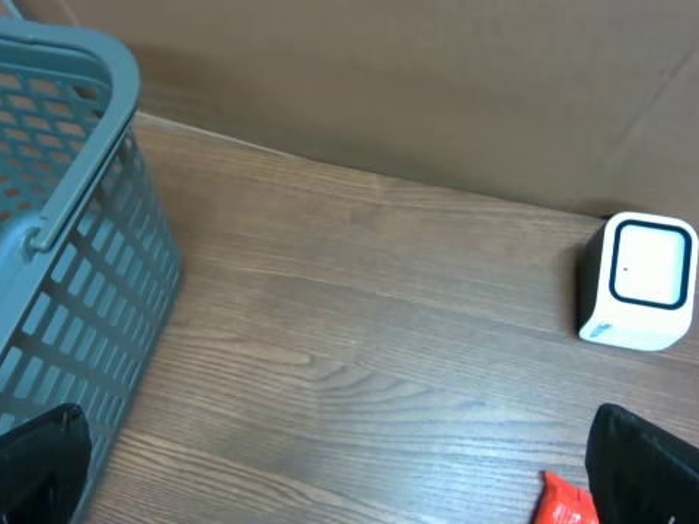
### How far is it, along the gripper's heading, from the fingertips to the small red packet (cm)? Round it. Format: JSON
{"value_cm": 23}

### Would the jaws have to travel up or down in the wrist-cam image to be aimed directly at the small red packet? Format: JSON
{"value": "down"}

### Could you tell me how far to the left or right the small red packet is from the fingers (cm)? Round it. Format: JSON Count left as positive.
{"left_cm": -21}

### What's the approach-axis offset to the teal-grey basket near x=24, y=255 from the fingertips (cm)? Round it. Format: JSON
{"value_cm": 18}

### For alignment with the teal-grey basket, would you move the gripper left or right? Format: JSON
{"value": "left"}

